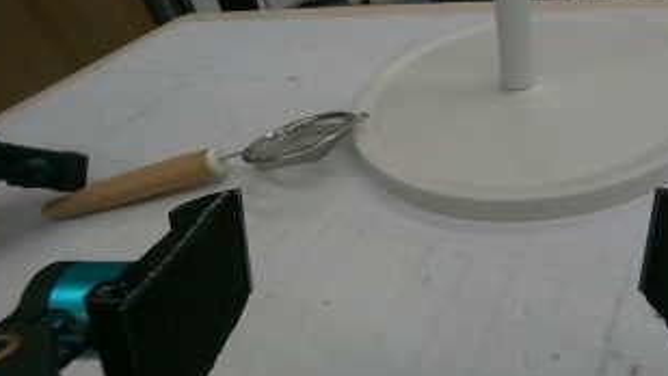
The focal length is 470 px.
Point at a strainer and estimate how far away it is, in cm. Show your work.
Location: (299, 137)
Edge pixels: (47, 217), (354, 126)
Span in the image = sqrt((354 - 47)^2 + (217 - 126)^2) = 320 px
Actual span: about 20.6 cm
Depth = focal length * actual span / span in the image = 470 * 20.6 / 320 = 30.3 cm
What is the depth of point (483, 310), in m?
0.180
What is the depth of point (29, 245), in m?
0.290
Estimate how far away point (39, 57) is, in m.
1.660
